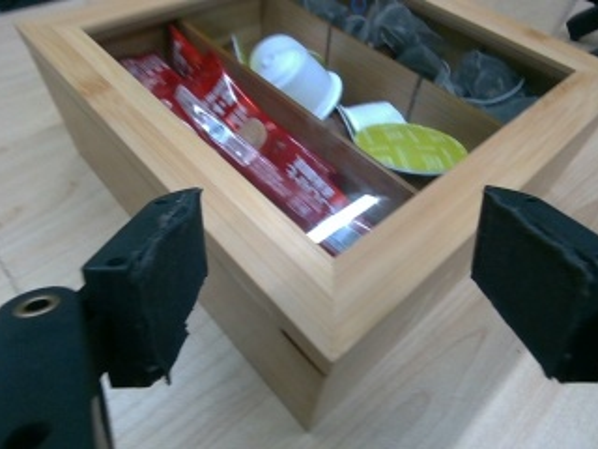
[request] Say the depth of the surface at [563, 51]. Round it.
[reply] 0.23 m.
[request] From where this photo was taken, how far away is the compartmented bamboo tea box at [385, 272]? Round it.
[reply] 0.13 m.
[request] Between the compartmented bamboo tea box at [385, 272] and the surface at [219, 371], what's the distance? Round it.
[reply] 0.10 m.
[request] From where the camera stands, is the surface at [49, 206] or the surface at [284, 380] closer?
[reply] The surface at [284, 380].
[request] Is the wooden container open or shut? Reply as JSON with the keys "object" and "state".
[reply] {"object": "wooden container", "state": "open"}
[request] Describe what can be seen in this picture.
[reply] A light wooden box with several compartments sits on a pale wood-grain surface. Inside are red plastic-wrapped packets, a white pod or cup, an item with a green patterned lid, and some dark mesh bags. Black gripper fingers are visible on either side of the box's near corner.
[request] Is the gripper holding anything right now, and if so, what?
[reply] Nothing appears to be held.
